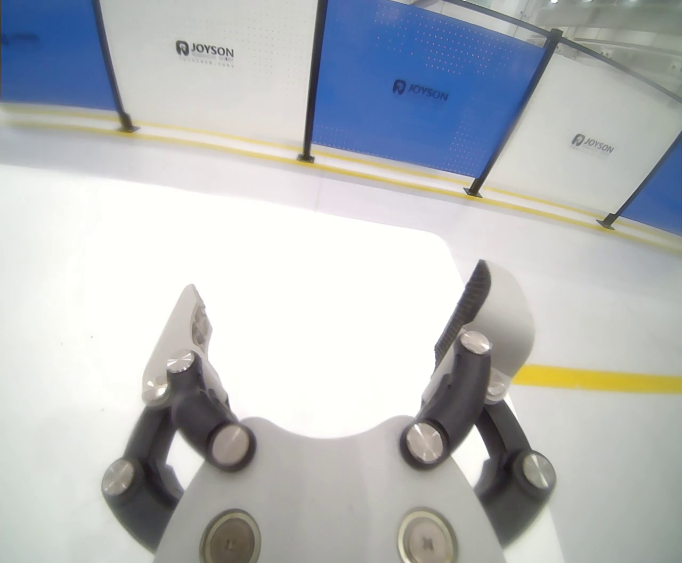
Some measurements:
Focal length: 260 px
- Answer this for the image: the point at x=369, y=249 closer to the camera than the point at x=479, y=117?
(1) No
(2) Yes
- 2
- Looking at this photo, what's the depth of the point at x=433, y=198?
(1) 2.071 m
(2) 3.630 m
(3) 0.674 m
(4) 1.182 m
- 1
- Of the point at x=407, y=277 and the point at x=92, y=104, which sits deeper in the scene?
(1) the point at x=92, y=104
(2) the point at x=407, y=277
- 1
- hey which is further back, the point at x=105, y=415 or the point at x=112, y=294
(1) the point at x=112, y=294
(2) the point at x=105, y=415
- 1
